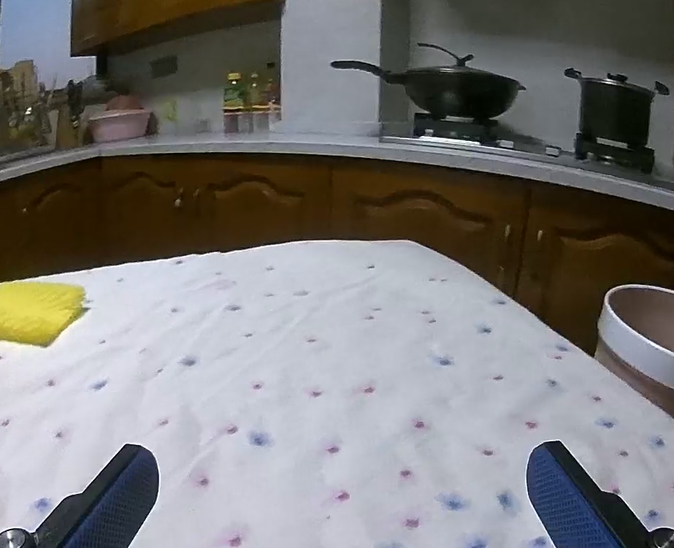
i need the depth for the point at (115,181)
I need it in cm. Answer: 140.7cm
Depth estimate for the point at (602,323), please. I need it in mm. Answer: 409mm
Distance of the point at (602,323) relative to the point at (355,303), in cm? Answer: 26.1cm
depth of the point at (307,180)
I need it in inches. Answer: 43.2in
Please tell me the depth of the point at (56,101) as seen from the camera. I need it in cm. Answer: 153.4cm
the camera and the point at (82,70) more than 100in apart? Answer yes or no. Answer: no
